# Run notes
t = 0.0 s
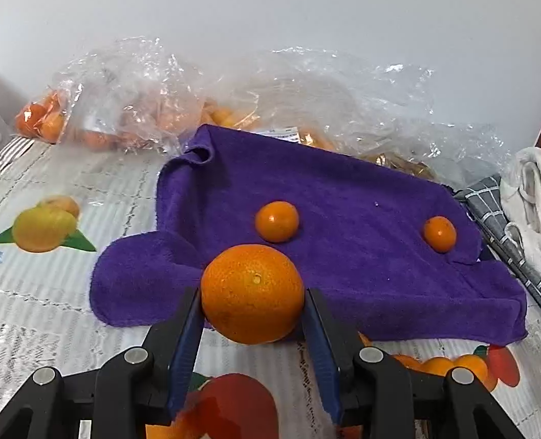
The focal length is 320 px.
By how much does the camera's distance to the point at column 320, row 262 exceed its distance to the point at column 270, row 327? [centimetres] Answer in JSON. {"value_cm": 14.3}
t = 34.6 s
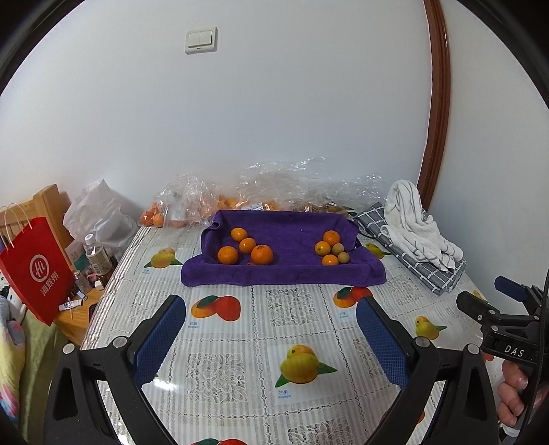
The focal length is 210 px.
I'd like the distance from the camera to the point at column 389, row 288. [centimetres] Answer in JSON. {"value_cm": 37.3}
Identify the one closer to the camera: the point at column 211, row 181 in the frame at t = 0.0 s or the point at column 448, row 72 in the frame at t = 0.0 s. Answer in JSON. {"value": "point at column 211, row 181 in the frame at t = 0.0 s"}
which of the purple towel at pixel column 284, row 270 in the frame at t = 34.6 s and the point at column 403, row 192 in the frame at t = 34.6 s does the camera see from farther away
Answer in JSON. {"value": "point at column 403, row 192 in the frame at t = 34.6 s"}
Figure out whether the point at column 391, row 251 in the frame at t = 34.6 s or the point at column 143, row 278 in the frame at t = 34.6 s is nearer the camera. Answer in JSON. {"value": "point at column 143, row 278 in the frame at t = 34.6 s"}
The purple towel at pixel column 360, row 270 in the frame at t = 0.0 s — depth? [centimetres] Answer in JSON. {"value_cm": 25.4}
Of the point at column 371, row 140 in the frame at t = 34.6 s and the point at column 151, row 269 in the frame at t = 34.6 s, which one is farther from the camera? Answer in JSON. {"value": "point at column 371, row 140 in the frame at t = 34.6 s"}
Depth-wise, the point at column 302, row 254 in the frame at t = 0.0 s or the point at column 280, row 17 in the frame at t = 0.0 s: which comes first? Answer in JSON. {"value": "point at column 302, row 254 in the frame at t = 0.0 s"}
